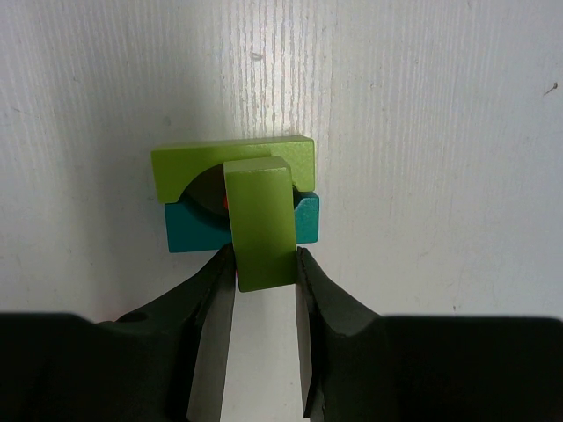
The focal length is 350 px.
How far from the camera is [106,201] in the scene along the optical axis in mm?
178

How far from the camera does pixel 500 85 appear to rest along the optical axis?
0.198 m

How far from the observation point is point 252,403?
236 millimetres

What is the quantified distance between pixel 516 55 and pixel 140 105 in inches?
8.20

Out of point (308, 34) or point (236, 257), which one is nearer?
point (236, 257)

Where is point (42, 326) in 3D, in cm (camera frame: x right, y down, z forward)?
(-2.3, 1.1, 3.3)

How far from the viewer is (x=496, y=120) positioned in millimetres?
204

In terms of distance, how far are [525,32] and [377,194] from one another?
0.121 meters

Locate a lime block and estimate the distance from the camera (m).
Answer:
(261, 221), 0.134 m

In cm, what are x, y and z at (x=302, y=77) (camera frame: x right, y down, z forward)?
(1.1, -7.1, 17.7)

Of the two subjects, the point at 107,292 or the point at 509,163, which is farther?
the point at 509,163

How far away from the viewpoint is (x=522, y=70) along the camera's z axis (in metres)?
0.197

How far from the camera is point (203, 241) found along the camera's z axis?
0.554 feet

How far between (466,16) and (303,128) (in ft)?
0.349

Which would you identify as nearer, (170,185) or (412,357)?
(412,357)

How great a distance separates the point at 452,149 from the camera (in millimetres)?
205

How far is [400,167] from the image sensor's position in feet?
0.663

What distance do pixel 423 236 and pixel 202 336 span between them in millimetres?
180
